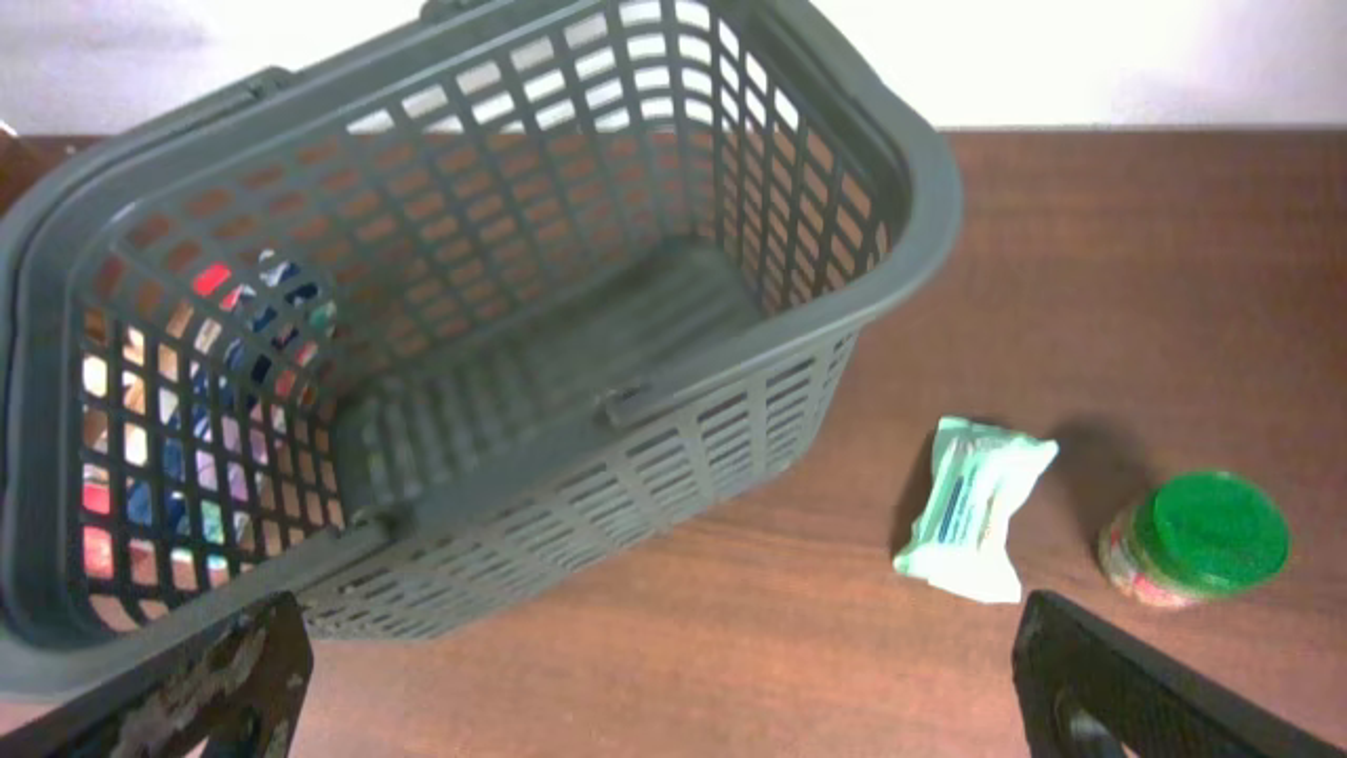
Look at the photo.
Operator: Suppose the camera were aimed squarely at the mint-green packet near x=973, y=506. Which way, right or left, should it pan to center the green-lidded jar?
Robot: right
Operator: In standard image coordinates, is the x value of the green-lidded jar greater than half the image width?
Robot: yes
